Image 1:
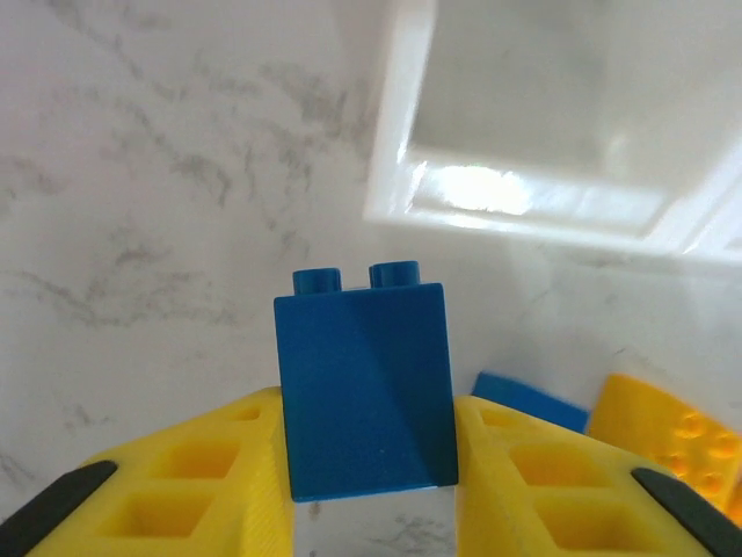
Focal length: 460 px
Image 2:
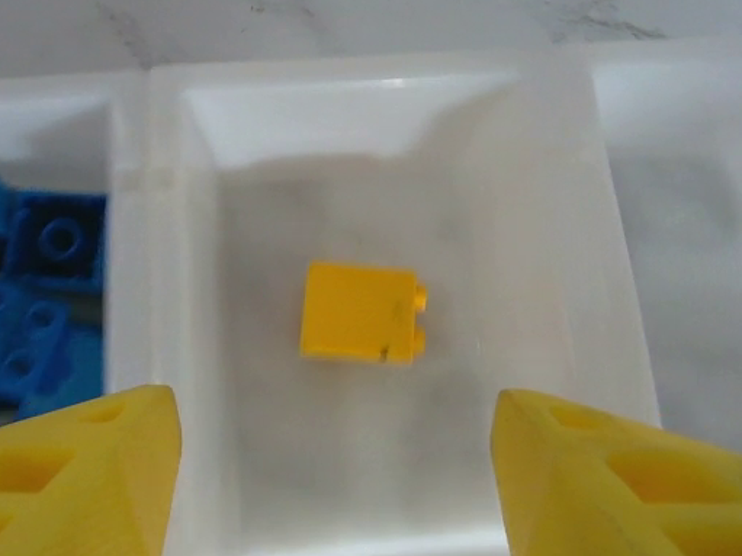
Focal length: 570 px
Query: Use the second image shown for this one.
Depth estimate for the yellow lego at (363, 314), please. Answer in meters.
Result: 0.196
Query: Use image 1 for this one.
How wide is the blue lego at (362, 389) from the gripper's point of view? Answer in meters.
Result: 0.032
